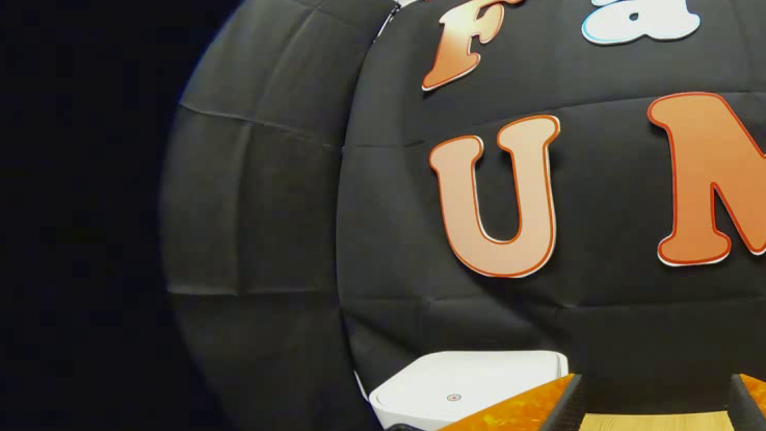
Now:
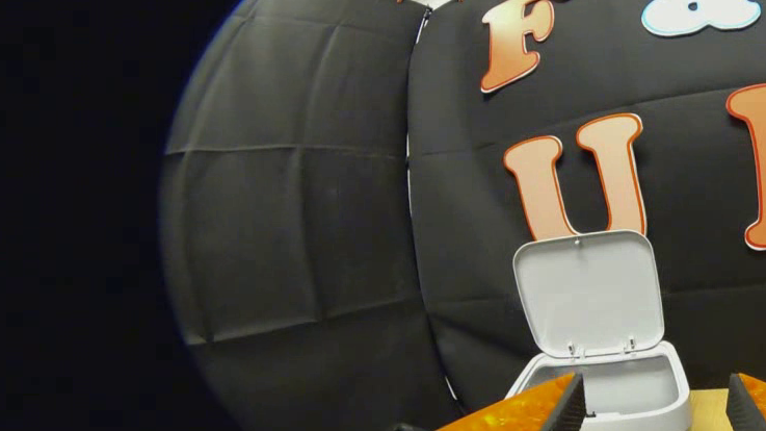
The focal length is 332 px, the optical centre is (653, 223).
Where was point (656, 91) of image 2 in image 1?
[582, 96]
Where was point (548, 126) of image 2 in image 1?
[475, 126]
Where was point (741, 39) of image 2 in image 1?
[676, 49]
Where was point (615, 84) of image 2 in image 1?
[544, 88]
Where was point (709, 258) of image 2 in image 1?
[617, 272]
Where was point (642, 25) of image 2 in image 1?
[581, 32]
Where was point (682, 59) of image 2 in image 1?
[613, 66]
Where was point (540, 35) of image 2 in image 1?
[486, 38]
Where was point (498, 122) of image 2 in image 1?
[430, 120]
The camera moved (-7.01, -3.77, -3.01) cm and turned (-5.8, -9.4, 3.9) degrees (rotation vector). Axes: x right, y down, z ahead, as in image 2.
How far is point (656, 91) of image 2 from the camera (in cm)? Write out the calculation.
In image 1: (582, 96)
Lens distortion: too large to triangulate
Depth by eye ~ 62.0 cm
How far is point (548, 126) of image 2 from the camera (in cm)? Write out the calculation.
In image 1: (475, 126)
Lens distortion: too large to triangulate
Depth by eye ~ 69.6 cm
